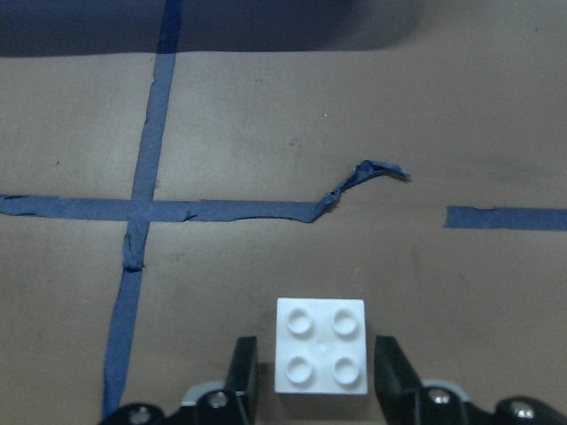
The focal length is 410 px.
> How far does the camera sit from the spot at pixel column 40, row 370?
16 centimeters
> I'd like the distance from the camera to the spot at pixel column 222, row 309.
17 centimeters
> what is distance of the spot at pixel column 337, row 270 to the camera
17 centimeters
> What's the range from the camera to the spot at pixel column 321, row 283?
17 centimeters
